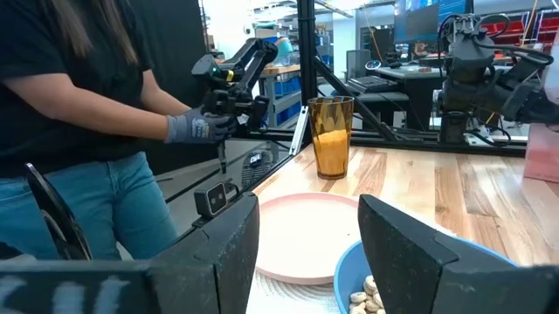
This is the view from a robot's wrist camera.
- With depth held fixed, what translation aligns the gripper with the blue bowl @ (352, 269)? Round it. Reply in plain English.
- I'd say 6 cm to the right and 14 cm down.
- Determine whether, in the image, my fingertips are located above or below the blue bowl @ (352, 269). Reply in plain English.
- The fingertips appear above the blue bowl @ (352, 269) in the image.
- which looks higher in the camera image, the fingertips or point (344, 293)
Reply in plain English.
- The fingertips are higher in the camera image.
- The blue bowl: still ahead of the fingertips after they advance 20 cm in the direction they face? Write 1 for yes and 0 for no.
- 0
